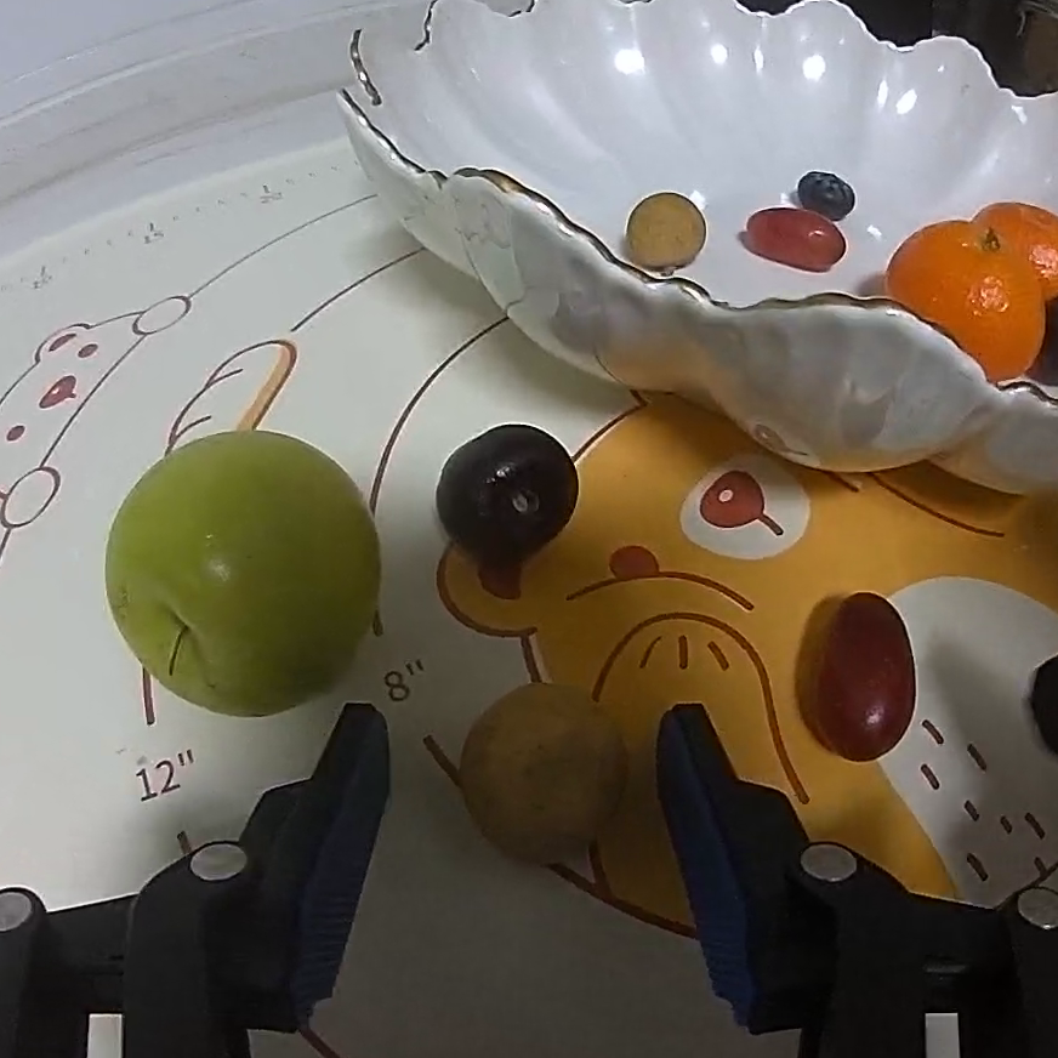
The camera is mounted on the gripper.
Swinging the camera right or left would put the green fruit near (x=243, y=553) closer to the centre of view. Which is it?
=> Left
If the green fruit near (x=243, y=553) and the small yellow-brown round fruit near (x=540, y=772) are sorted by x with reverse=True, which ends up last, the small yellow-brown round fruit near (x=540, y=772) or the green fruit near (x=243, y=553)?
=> The green fruit
